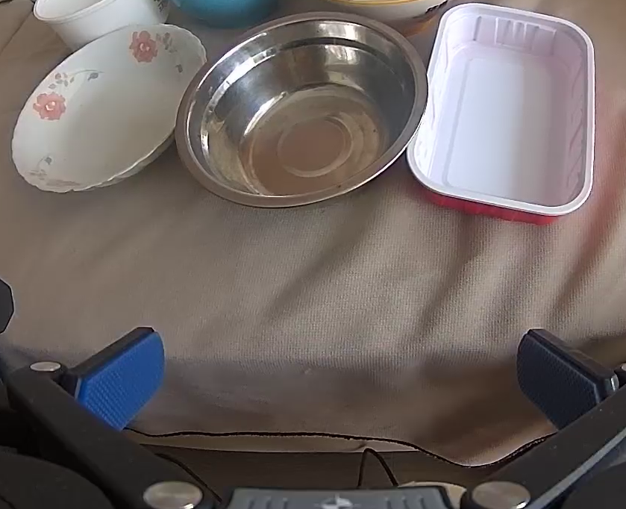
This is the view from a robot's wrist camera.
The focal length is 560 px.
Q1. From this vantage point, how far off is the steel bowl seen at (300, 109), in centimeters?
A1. 41.9 centimeters

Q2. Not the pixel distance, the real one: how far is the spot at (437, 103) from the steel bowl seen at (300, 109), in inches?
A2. 4.2 inches

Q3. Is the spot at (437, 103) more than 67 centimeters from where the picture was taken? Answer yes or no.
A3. No

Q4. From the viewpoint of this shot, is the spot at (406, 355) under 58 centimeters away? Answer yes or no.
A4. Yes

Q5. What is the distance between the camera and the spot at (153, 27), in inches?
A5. 18.2 inches

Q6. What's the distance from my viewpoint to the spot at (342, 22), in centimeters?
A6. 37.9 centimeters

